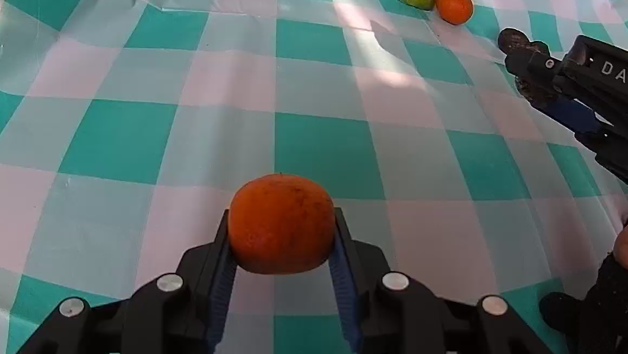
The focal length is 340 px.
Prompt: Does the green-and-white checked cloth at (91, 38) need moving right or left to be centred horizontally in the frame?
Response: right

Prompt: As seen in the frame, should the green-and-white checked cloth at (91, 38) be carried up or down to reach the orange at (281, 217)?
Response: down

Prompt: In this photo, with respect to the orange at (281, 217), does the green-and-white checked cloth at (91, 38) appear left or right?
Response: left

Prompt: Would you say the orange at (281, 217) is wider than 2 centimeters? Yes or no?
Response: Yes

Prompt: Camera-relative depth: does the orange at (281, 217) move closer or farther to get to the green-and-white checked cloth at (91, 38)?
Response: farther

